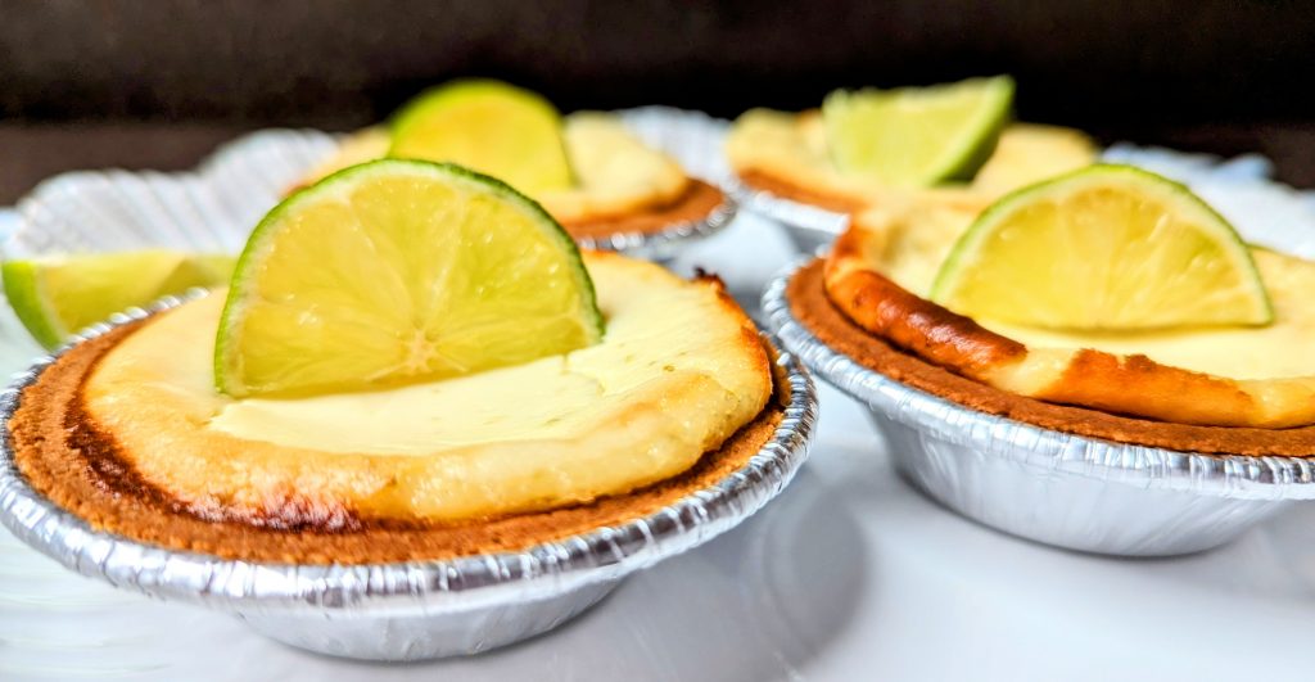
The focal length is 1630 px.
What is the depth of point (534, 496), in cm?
15.9
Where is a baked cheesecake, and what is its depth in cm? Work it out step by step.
Location: (402, 437)
Opposite edges: (18, 468), (781, 405)
Size in pixels = sqrt((781 - 18)^2 + (468 - 405)^2) = 766 px
Real size ≈ 7.7 cm
Distance from the camera = focal length * real size / size in pixels = 1630 * 7.7 / 766 = 16.4 cm
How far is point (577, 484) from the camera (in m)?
0.159
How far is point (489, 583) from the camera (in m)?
0.151
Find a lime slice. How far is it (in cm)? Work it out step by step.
Location: (401, 283)
Opposite edges: (225, 306), (581, 262)
Size in pixels = sqrt((581 - 225)^2 + (306 - 262)^2) = 359 px
Real size ≈ 3.9 cm
Distance from the camera = focal length * real size / size in pixels = 1630 * 3.9 / 359 = 17.7 cm
